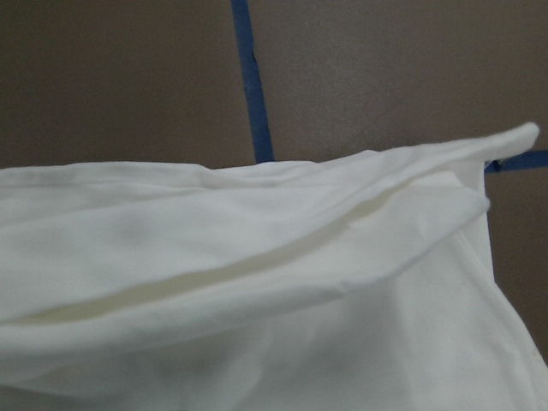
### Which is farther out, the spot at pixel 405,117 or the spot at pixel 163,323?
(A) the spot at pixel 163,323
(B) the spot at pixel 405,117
(B) the spot at pixel 405,117

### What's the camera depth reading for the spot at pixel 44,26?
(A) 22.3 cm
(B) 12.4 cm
(A) 22.3 cm

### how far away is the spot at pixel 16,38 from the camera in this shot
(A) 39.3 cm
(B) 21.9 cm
(B) 21.9 cm

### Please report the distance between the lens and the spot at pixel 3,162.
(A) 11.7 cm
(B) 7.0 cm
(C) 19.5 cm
(C) 19.5 cm

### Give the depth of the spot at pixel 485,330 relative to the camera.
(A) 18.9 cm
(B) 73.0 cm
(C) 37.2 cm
(A) 18.9 cm

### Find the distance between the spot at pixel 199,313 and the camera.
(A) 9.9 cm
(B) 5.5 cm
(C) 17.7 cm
(C) 17.7 cm

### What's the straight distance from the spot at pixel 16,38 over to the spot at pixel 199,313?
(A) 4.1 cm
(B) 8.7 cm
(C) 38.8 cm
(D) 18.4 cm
(D) 18.4 cm

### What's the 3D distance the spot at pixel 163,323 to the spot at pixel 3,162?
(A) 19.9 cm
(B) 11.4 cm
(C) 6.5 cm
(B) 11.4 cm

